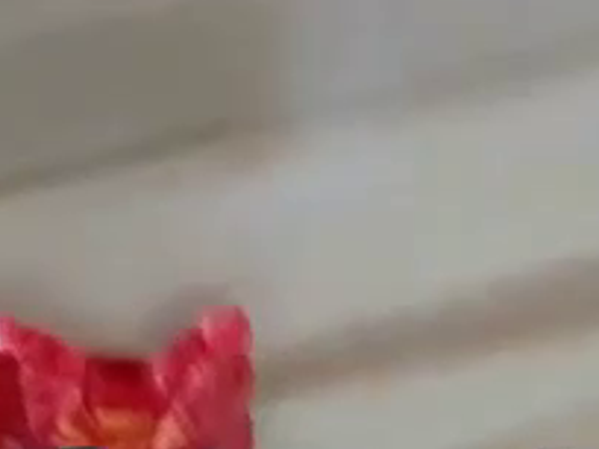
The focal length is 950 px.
I want the one farther from the camera, the point at column 394, row 400 or the point at column 118, row 30. Answer: The point at column 394, row 400.
Which is nearest the camera out of the point at column 515, row 400 and the point at column 207, row 115? Answer: The point at column 207, row 115.
From this vantage point, how far off is the point at column 48, row 39, in meters? Answer: Around 0.210 m.
Give me the depth of the point at column 227, row 289. I need it in meters. Answer: Around 0.235 m.
If I'm looking through this camera, how far away is the point at column 371, row 83, in meters? Answer: Around 0.231 m.
